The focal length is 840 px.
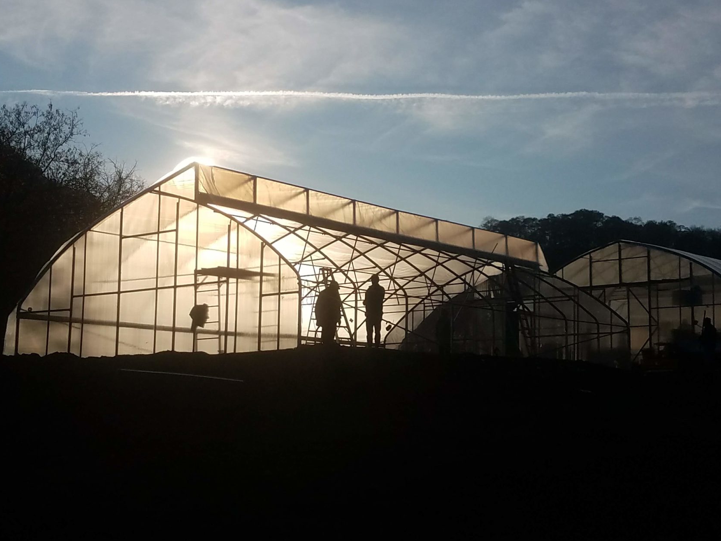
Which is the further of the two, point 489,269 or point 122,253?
point 489,269

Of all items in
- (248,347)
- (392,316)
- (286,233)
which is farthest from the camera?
(392,316)

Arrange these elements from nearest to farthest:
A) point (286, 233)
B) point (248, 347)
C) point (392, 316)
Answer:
point (248, 347) → point (286, 233) → point (392, 316)

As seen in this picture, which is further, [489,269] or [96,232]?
[489,269]

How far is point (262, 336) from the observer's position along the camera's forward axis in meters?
20.1

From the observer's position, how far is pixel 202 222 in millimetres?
21370

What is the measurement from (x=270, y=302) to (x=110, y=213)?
219 inches

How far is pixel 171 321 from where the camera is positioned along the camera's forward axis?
2156cm

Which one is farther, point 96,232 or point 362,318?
point 362,318

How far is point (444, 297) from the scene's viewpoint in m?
28.0

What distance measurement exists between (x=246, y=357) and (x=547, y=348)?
14.1 metres

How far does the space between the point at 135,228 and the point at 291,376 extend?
30.1 feet

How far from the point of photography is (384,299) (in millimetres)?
24970

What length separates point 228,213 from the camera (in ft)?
69.8

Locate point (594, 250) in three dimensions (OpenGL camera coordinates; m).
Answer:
(9.19, 0.80, -33.13)

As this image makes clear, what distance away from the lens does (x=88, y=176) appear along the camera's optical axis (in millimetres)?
38572

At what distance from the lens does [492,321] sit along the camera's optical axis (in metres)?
27.1

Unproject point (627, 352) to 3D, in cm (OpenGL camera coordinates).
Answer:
(951, -292, -2987)

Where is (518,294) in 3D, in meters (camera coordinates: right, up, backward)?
(4.81, -0.74, -25.70)

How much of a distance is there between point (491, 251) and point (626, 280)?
252 inches

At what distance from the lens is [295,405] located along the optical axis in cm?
1405

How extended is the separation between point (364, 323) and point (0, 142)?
698 inches

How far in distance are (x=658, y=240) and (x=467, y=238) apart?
5226 centimetres
